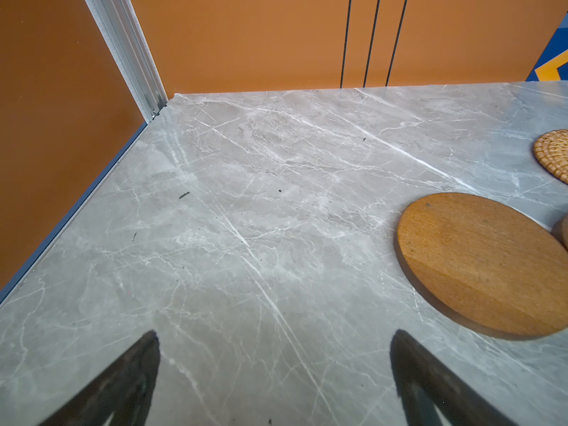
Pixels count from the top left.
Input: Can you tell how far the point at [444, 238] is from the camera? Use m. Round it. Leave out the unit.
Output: 0.19
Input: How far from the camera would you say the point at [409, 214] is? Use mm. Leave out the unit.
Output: 202
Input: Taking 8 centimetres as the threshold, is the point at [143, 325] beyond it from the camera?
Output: yes
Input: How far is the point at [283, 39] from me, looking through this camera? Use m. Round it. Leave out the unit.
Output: 0.36
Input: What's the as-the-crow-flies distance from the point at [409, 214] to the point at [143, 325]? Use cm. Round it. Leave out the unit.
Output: 22
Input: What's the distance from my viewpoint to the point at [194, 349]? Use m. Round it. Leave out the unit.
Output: 0.16
